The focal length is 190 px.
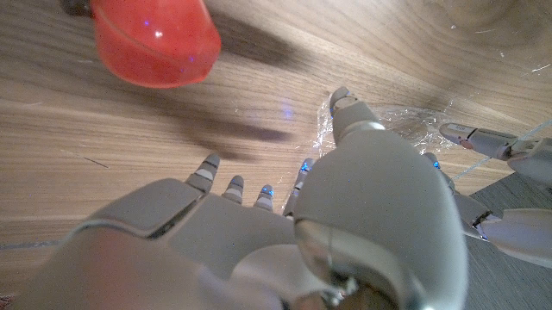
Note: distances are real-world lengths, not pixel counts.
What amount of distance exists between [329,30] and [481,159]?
456 mm

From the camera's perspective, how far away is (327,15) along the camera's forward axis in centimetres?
13.8

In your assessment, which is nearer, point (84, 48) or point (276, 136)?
point (84, 48)

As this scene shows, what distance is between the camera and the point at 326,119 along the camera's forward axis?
0.215m

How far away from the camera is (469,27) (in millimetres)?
168

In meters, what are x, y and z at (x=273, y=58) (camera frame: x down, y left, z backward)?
(-0.077, 0.004, -0.154)

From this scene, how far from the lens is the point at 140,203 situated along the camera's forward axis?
0.063 metres

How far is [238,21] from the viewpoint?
130 mm

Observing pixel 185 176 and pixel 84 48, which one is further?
pixel 185 176

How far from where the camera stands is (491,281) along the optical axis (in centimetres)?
132.2

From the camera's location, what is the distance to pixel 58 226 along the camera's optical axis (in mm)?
271

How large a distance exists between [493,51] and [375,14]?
0.151 metres

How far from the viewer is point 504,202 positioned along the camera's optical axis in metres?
1.277

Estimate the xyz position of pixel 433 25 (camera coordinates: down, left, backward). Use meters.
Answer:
(-0.105, -0.128, -0.159)

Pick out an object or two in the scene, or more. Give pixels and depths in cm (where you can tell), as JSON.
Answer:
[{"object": "red cap", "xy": [155, 39]}, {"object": "wrap", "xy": [405, 120], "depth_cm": 24.8}]

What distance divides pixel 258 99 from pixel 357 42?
0.308 feet

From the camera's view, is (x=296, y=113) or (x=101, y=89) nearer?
(x=101, y=89)

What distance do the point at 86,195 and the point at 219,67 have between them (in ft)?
0.762
